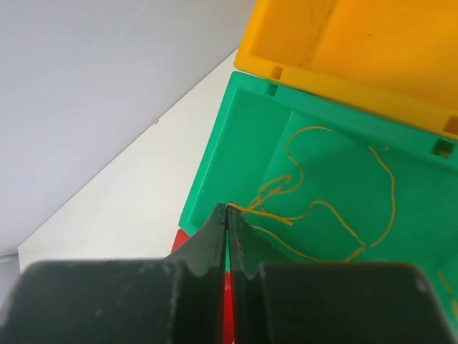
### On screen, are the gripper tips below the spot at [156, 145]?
Yes.

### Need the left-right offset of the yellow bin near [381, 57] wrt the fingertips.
It comes to 10.3 cm to the right.

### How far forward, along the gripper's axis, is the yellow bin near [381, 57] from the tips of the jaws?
9.8 cm forward.

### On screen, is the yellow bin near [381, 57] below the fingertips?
No.

